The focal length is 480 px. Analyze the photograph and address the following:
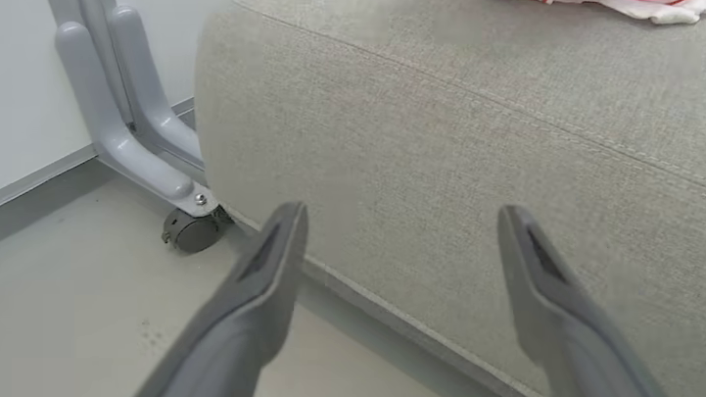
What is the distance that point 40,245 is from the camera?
2.012 ft

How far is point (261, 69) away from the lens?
39.1cm

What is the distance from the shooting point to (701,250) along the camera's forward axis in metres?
0.25

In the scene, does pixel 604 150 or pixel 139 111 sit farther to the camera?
pixel 139 111

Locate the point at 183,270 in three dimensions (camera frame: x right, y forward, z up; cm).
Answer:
(-20.3, 59.4, -8.7)

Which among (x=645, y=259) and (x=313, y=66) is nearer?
(x=645, y=259)

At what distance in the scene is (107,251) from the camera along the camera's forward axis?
24.03 inches

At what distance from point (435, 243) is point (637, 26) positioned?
8.49 inches

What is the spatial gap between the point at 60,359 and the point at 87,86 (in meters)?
0.32

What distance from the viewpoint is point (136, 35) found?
0.62m

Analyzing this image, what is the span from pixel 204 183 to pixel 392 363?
1.082 feet

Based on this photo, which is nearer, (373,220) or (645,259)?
(645,259)

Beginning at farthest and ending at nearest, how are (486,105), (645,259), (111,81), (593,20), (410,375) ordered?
(111,81) → (410,375) → (593,20) → (486,105) → (645,259)

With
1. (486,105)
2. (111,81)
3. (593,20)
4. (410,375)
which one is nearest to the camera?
(486,105)

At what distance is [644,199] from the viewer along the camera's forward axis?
0.862ft

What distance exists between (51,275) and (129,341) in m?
0.14

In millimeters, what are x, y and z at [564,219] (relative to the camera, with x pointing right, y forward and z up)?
(129, 284, -13)

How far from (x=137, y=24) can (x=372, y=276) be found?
45.5 cm

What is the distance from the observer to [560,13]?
341 mm

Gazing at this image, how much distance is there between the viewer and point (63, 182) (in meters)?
0.70

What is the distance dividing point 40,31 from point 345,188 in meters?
0.42

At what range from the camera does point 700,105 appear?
0.900 ft

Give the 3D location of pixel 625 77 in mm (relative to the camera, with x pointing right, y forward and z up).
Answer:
(174, 292, 77)
